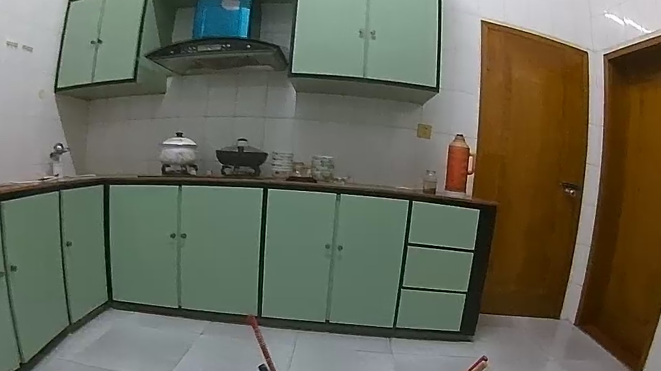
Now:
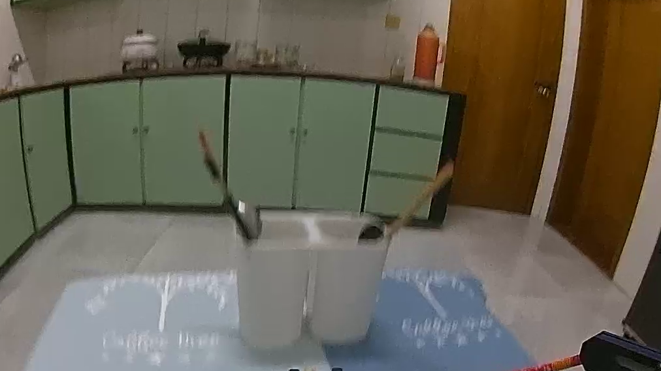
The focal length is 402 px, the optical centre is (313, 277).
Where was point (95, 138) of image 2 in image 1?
[133, 238]
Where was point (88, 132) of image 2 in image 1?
[126, 231]
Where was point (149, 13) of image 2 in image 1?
[188, 113]
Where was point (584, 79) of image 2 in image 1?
[608, 175]
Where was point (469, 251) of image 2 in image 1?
[499, 362]
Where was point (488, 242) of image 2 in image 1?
[518, 351]
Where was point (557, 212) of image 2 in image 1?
[585, 314]
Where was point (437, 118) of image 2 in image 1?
[469, 231]
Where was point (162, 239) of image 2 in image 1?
[196, 347]
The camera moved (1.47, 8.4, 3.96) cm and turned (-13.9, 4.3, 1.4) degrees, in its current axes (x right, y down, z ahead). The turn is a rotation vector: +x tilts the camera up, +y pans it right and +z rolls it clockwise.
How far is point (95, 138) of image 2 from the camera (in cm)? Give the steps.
In image 1: (133, 238)
Lens distortion: too large to triangulate
Depth ≈ 187.8 cm
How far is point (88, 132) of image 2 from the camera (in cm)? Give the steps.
In image 1: (126, 231)
Lens distortion: too large to triangulate
Depth ≈ 185.5 cm
